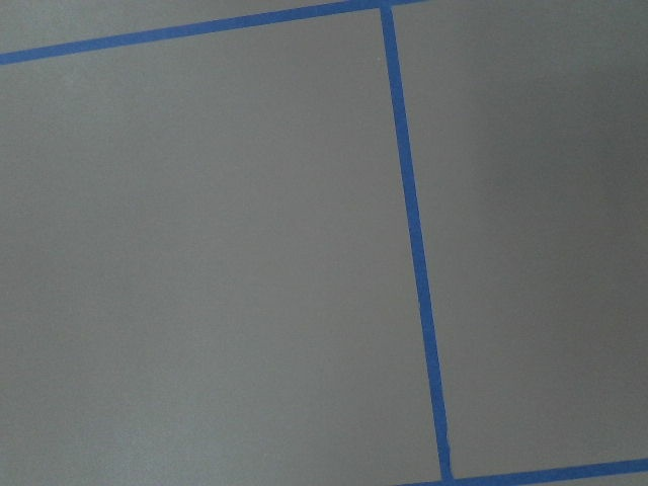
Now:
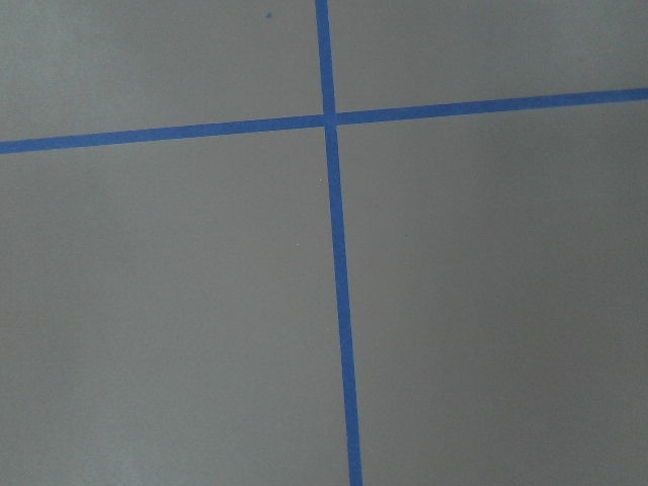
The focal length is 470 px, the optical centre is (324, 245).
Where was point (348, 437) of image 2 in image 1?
[418, 307]
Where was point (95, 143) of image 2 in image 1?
[159, 38]
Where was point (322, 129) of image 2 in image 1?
[378, 12]
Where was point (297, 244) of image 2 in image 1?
[359, 123]
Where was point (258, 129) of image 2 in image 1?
[316, 14]
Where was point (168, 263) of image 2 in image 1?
[235, 149]
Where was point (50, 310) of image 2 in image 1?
[123, 200]
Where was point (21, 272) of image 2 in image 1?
[94, 166]
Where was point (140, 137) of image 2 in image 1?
[202, 29]
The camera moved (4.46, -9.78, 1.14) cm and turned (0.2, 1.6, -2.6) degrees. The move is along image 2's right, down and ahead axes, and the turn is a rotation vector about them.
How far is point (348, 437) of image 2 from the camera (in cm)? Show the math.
Same point in image 1: (418, 307)
Lens distortion: small
Without the rotation = (418, 307) rotated by (-0.2, -1.6, 2.6) degrees = (402, 312)
Parallax in y = 312 - 437 = -125 px
Pixels from centre = 312 - 245 = 67 px
Depth = (focal length * move down - pixels from centre * move ahead) / parallax = (470 * (-9.78) - 67 * 1.14) / (-125) = (-4596.6 - 76.38) / (-125) = -4672.98 / (-125) = 37.4 cm
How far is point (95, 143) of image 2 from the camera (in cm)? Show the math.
Same point in image 1: (159, 38)
Lens distortion: small
Without the rotation = (159, 38) rotated by (-0.2, -1.6, 2.6) degrees = (154, 30)
Parallax in y = 30 - 143 = -113 px
Pixels from centre = 30 - 245 = -215 px
Depth = (focal length * move down - pixels from centre * move ahead) / parallax = (470 * (-9.78) - (-215) * 1.14) / (-113) = (-4596.6 - (-245.1)) / (-113) = -4351.5 / (-113) = 38.5 cm
